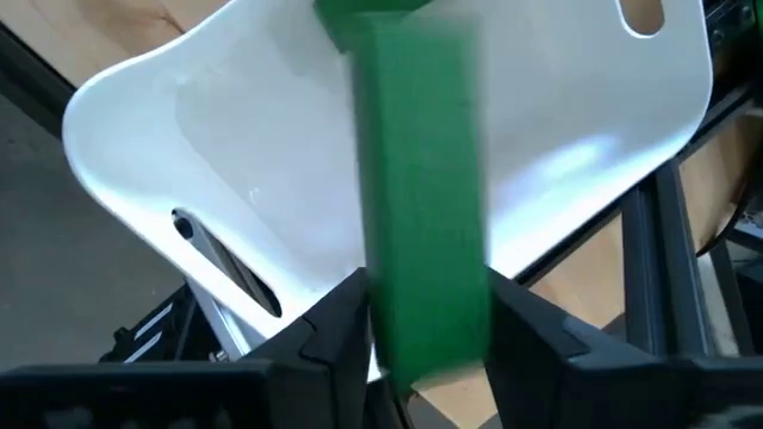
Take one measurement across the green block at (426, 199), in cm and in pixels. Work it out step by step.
Physical size ≈ 2.5 cm
Opposite edges: (362, 204), (481, 196)
Size in pixels = √((481 − 362)² + (204 − 196)²) = 119 px
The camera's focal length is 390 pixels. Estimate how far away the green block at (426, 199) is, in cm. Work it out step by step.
Distance from the camera = focal length × physical size / size in pixels = 390 × 2.5 / 119 = 8.2 cm
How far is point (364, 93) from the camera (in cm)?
7.5
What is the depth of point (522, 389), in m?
0.074
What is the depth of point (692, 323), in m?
0.124
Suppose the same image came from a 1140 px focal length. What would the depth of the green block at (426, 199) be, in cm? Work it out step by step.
Distance from the camera = focal length × physical size / size in pixels = 1140 × 2.5 / 119 = 23.9 cm
